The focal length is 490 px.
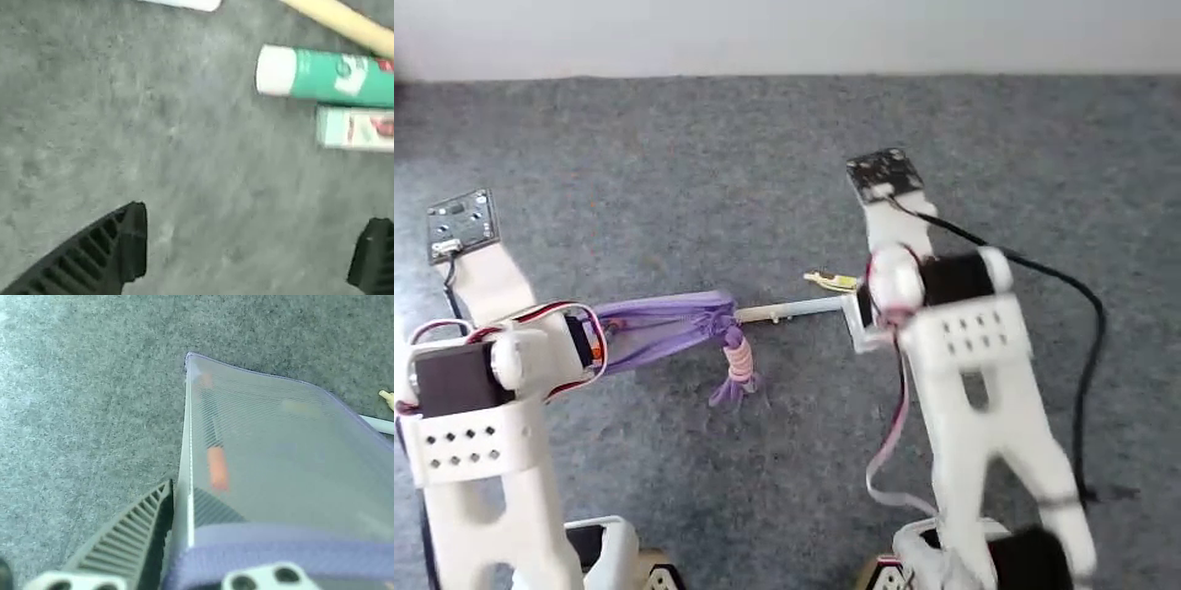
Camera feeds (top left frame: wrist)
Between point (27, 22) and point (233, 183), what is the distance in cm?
12.1

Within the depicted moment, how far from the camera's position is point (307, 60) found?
0.21m

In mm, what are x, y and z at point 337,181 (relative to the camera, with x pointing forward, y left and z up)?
(239, -66, -16)

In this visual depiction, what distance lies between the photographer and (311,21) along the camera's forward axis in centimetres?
22.5

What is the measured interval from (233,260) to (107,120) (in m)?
0.09

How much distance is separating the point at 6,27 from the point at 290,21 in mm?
129

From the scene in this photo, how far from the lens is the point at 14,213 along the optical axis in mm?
236

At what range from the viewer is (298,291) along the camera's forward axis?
9.73 inches

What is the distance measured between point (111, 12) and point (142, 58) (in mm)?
25

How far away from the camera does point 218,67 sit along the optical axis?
0.747ft

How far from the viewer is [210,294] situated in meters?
0.25

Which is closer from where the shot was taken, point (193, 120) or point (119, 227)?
point (119, 227)

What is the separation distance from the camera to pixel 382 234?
119 mm

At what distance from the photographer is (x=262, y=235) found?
24.2 cm

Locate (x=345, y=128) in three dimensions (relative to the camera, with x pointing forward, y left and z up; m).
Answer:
(0.224, -0.066, 0.008)

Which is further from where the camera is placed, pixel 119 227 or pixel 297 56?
pixel 297 56

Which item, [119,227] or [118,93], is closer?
[119,227]

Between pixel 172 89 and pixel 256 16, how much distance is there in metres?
0.05

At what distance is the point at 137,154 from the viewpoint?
0.23 meters

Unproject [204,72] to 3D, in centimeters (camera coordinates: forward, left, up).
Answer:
(22.8, -0.4, 3.5)

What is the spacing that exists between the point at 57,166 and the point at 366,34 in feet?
0.50
